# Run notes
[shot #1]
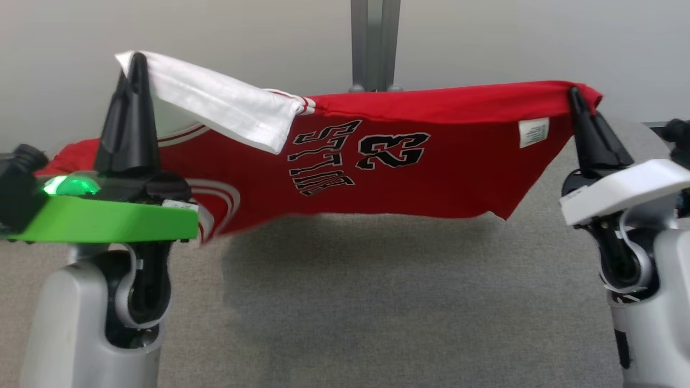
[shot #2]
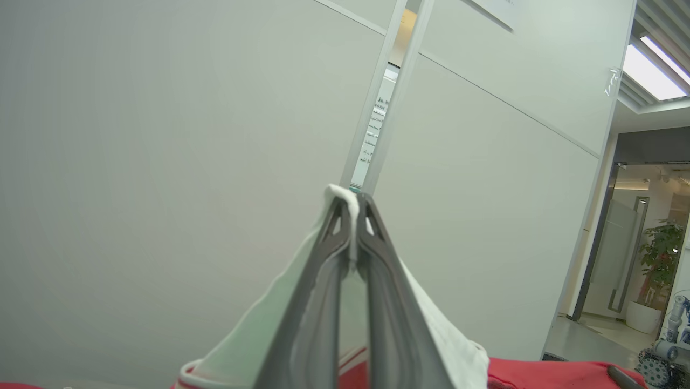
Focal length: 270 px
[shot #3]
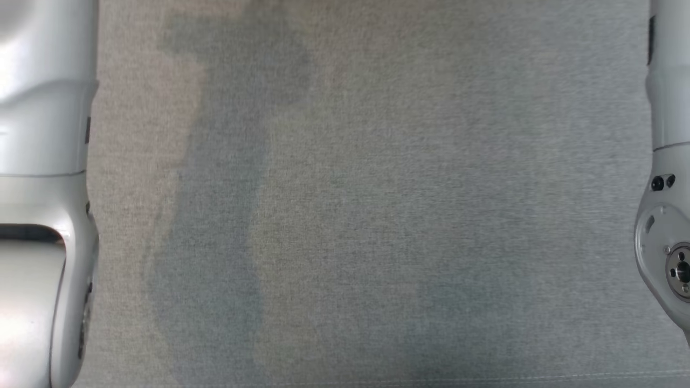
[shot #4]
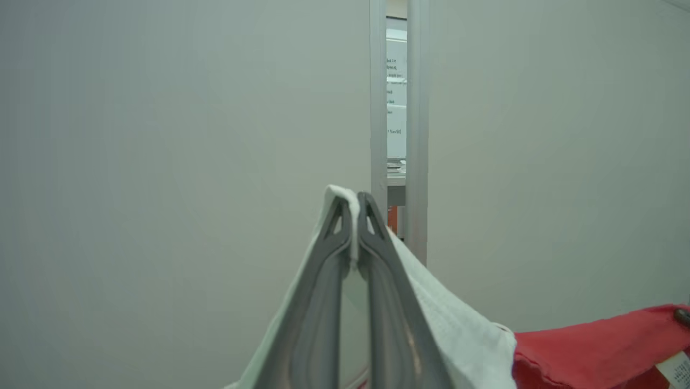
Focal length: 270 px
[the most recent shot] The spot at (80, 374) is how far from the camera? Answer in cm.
37.0
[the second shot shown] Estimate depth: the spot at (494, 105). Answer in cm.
69.0
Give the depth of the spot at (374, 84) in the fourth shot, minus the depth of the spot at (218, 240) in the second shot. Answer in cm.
-8.8
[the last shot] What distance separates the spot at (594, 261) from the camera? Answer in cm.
57.9
